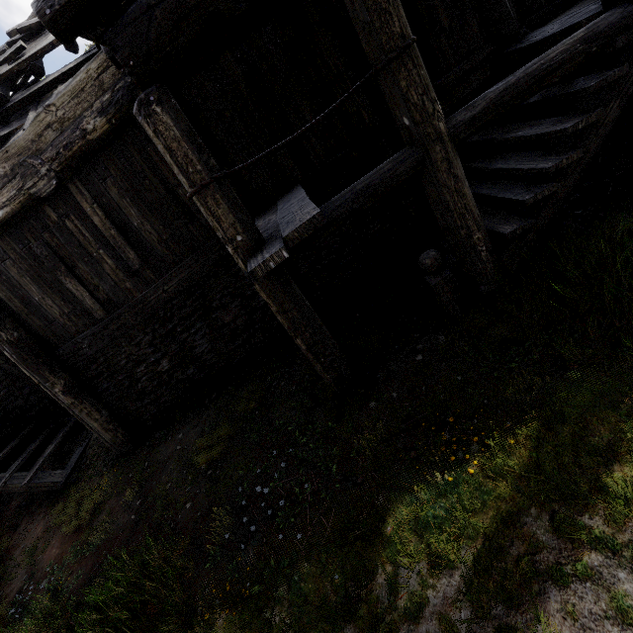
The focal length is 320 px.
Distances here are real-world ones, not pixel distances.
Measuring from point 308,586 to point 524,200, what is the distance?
448cm

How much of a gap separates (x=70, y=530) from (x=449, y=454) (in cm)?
707

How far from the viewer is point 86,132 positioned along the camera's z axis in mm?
4762

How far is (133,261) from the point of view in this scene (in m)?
5.56

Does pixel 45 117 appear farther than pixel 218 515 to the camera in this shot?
Yes

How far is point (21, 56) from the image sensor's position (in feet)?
19.5

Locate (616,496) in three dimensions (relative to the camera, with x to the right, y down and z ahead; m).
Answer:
(1.94, 1.16, 2.05)

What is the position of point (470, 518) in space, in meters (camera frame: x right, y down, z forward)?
(1.17, 1.54, 2.40)

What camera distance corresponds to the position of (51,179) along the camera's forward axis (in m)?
4.97

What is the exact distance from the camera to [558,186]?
3.52 metres

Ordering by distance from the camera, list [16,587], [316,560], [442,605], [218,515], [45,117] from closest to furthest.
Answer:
1. [442,605]
2. [316,560]
3. [218,515]
4. [45,117]
5. [16,587]

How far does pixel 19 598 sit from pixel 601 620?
7979 millimetres

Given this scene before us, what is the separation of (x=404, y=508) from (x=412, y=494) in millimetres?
253

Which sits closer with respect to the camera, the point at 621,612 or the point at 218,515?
the point at 621,612

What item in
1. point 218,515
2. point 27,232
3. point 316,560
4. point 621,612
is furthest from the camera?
point 27,232

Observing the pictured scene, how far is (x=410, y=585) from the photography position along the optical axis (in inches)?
92.4

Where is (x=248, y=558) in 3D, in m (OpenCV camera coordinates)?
(-0.74, 2.64, 3.46)

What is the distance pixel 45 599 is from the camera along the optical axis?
4.58m

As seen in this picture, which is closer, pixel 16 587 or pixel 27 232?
pixel 27 232

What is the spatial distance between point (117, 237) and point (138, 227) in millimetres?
391

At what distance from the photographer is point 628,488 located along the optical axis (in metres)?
2.05

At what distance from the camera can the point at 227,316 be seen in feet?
20.3

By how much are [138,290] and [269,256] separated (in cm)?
384
